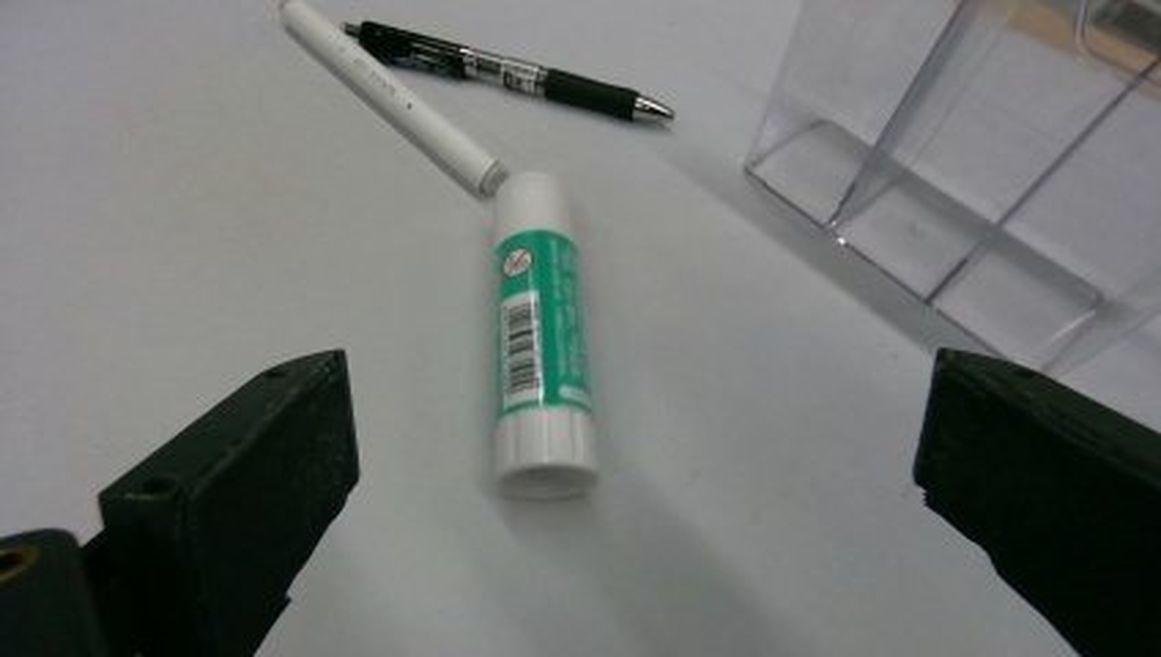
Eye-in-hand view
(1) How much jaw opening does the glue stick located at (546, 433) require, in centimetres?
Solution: roughly 2.2 centimetres
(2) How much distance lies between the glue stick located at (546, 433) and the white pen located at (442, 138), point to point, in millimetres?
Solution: roughly 129 millimetres
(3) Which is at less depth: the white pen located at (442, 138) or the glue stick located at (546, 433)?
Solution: the glue stick
